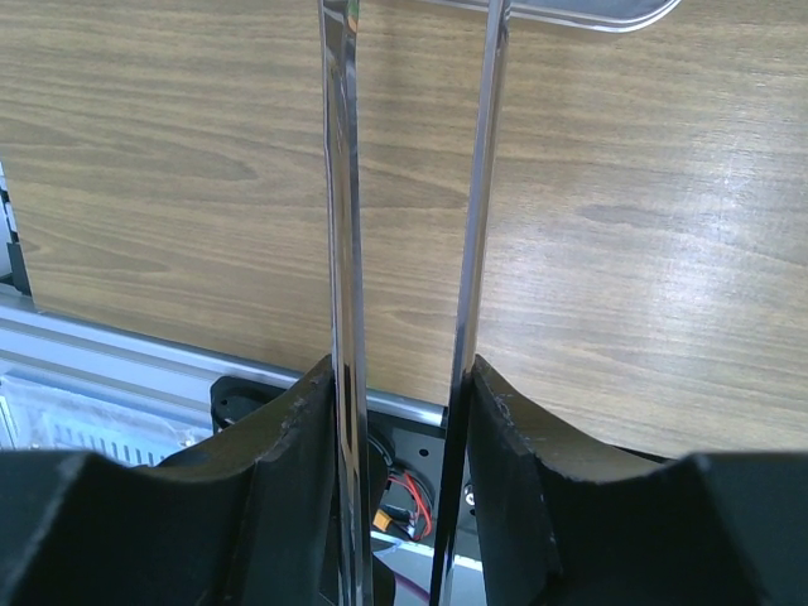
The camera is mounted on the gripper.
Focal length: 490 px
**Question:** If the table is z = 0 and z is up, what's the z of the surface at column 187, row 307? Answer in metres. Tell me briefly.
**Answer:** The surface at column 187, row 307 is 0.000 metres above the table.

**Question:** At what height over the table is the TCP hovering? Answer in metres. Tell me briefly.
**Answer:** The fingertips are 0.127 metres off the table.

